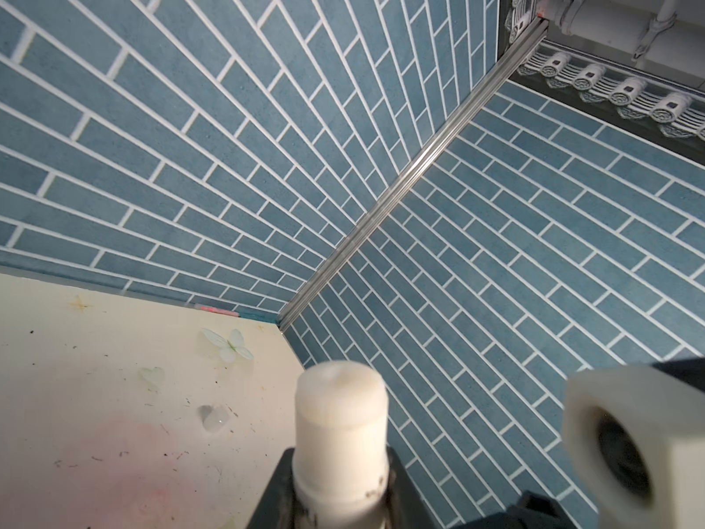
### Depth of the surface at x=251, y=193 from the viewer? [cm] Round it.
54 centimetres

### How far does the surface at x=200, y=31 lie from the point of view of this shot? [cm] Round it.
37 centimetres

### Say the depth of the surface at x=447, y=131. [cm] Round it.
78 centimetres

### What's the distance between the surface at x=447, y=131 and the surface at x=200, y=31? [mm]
589 millimetres

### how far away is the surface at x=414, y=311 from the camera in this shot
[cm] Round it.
72 centimetres

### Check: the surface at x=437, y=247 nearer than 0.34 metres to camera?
no

